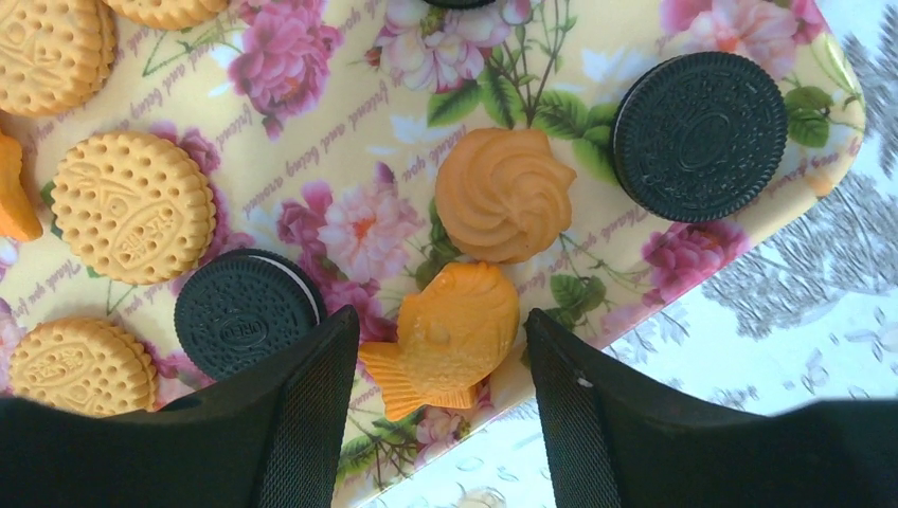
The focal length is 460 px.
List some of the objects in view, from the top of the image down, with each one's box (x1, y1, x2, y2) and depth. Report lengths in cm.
floral tray: [0, 0, 865, 507], 14.2 cm
round beige biscuit: [0, 0, 104, 116], 13.3 cm
black sandwich cookie: [612, 52, 788, 222], 12.3 cm
swirl butter cookie: [435, 128, 577, 264], 13.1 cm
swirl butter cookie: [52, 132, 215, 285], 14.2 cm
black sandwich cookie: [175, 249, 326, 380], 14.4 cm
swirl butter cookie: [10, 318, 157, 416], 15.6 cm

